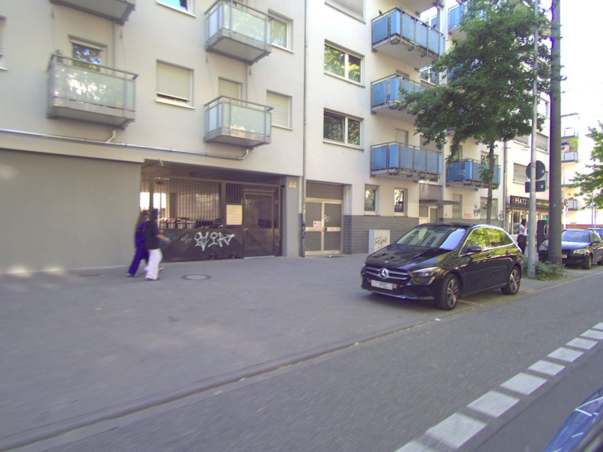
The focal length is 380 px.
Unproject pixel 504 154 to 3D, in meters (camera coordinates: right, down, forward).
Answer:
(13.52, -4.58, 25.80)

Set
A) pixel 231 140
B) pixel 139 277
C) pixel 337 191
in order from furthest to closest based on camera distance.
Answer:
pixel 337 191 > pixel 231 140 > pixel 139 277

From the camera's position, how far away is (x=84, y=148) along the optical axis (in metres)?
9.52

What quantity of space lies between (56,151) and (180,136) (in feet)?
10.9

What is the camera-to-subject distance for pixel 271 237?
13828mm

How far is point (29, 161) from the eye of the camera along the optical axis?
897cm

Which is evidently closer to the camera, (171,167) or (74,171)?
(74,171)

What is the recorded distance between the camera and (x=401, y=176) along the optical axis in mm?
18514

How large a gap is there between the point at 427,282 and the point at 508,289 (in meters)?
3.24

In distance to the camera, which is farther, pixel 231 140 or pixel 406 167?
pixel 406 167

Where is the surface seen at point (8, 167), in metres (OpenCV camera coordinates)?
(-7.00, -1.35, 8.71)

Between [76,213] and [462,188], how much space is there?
65.0ft

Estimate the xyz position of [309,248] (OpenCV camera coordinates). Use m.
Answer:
(0.31, 0.85, 15.33)

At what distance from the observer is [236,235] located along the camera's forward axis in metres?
13.0

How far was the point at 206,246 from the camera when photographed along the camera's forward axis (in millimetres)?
12229

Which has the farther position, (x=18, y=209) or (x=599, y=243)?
(x=599, y=243)

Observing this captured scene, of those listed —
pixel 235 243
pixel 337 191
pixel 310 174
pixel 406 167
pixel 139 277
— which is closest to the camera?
pixel 139 277

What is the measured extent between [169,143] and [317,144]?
20.1ft

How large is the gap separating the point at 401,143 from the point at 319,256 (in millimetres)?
6036

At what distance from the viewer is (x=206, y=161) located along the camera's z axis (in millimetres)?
11721

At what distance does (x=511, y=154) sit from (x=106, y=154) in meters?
25.7

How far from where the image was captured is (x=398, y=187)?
18680 mm

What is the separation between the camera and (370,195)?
2134cm
